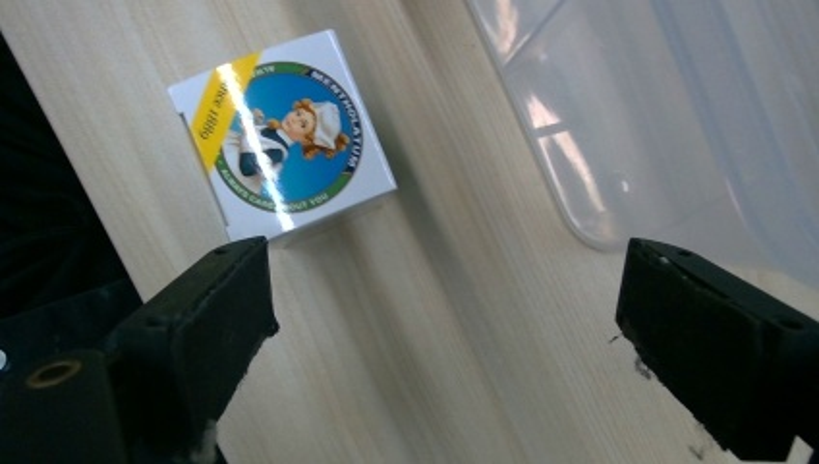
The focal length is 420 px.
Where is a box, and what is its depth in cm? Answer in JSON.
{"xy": [271, 111], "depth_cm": 10.3}
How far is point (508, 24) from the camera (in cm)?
17.8
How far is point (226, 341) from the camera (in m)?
0.073
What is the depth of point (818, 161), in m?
0.196
